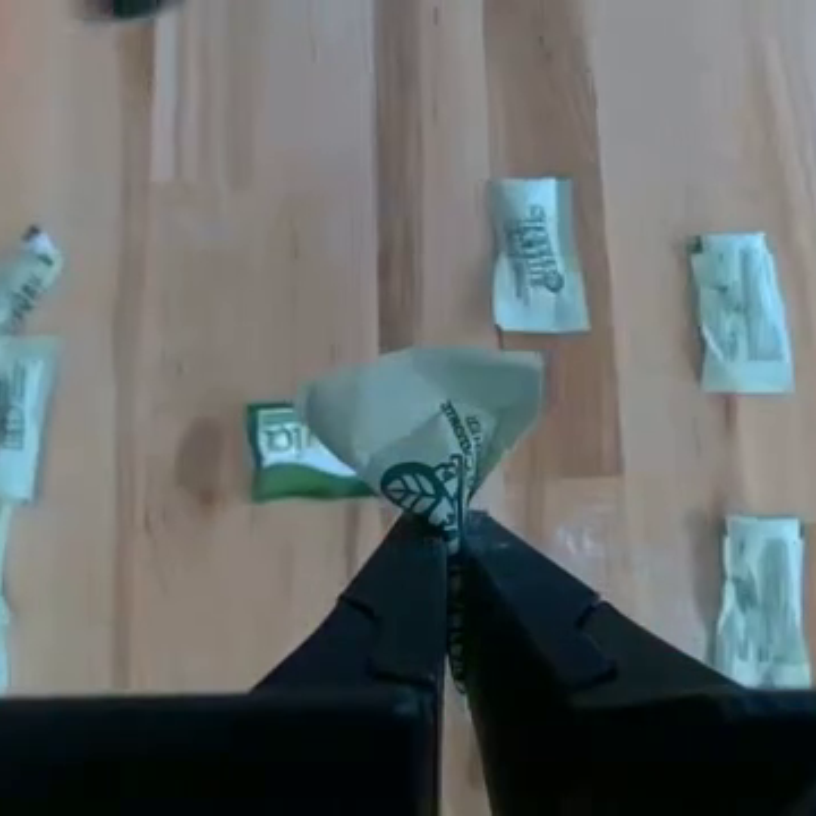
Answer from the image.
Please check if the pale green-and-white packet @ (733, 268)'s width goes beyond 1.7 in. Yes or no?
no
